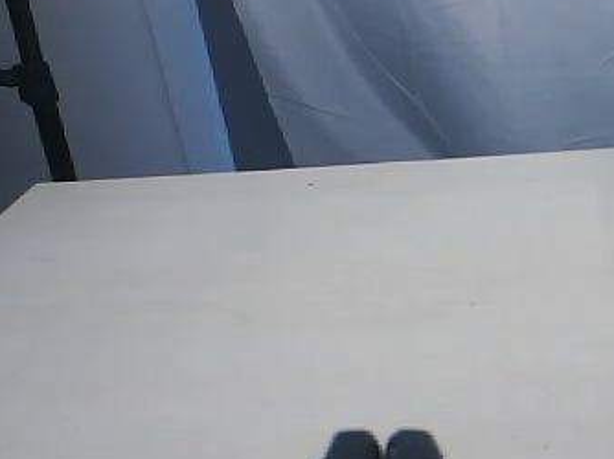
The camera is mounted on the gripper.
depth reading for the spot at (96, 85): 94.0 centimeters.
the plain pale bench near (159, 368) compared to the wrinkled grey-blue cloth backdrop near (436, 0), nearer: The plain pale bench.
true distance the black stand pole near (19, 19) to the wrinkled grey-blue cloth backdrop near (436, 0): 38.2 centimeters.
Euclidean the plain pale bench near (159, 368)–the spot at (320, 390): 9.4 centimeters.
